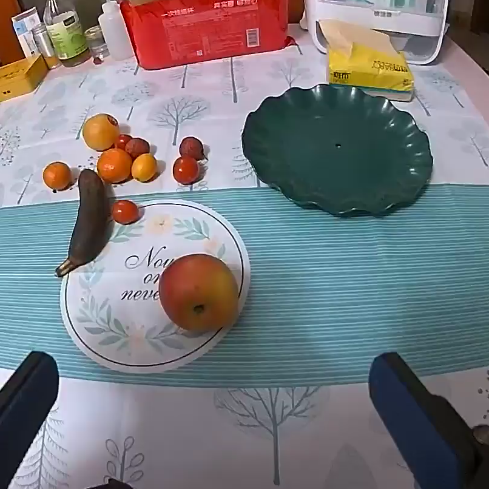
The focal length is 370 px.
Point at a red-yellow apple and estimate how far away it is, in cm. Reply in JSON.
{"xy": [197, 287], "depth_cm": 30.0}
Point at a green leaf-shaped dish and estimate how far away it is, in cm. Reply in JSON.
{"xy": [338, 150], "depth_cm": 43.7}
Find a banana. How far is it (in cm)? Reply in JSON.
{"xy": [89, 235], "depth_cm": 39.6}
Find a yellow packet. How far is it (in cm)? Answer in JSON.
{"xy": [362, 57], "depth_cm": 47.2}
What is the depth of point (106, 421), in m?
0.297
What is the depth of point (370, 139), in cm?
44.3
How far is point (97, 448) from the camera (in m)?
0.283
